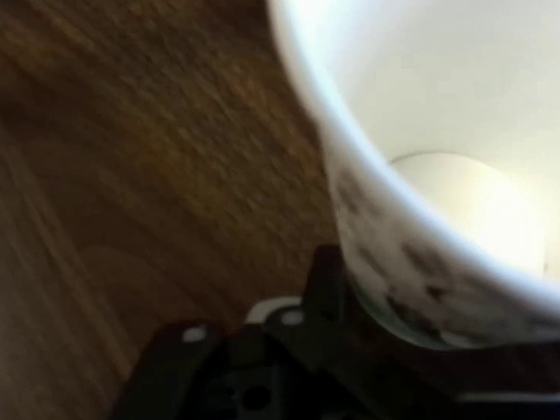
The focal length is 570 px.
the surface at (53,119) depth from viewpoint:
19 centimeters
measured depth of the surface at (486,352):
16 centimeters
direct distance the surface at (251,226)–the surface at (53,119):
7 centimeters
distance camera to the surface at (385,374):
9 centimeters
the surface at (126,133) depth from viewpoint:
19 centimeters
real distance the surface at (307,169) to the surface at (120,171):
6 centimeters
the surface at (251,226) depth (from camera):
18 centimeters
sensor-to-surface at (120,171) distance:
18 centimeters
